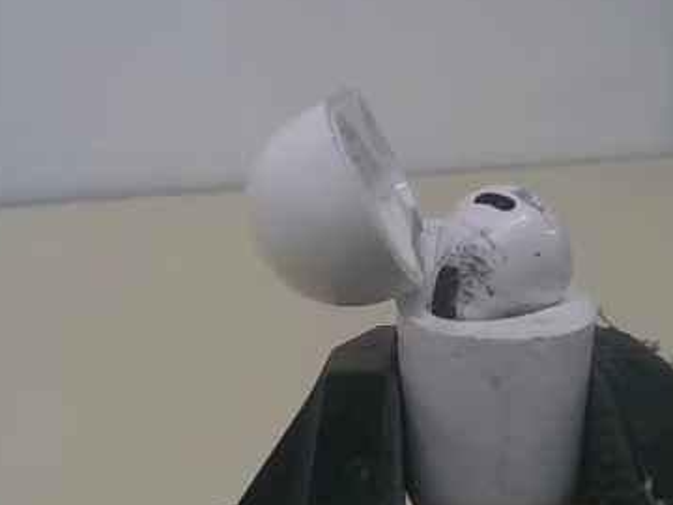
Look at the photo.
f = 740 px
Q1. If this image were mirrored left-to-right, would the seated earbud at (501, 253) then be to the right or left of the lid?
A1. left

Q2. A vertical line sweeps across the photo from left to right. Which does it reach last, the lid or the seated earbud at (501, 253)?
A2. the seated earbud

